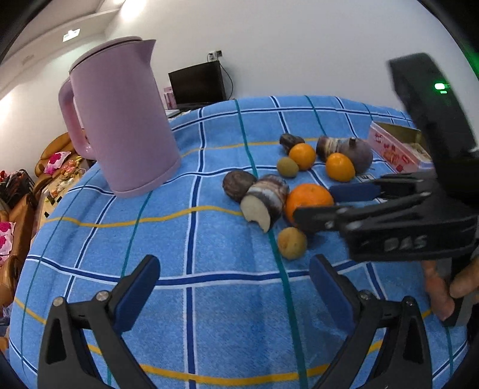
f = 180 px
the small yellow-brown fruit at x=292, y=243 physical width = 2.5 centimeters
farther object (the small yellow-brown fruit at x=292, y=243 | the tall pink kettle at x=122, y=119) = the tall pink kettle
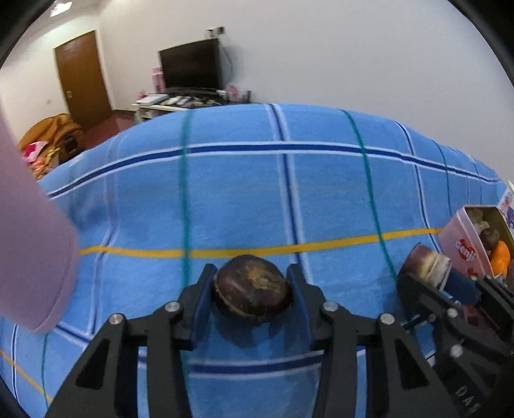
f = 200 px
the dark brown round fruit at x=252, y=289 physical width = 4.3 centimeters
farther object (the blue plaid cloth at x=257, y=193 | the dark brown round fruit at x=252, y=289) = the blue plaid cloth
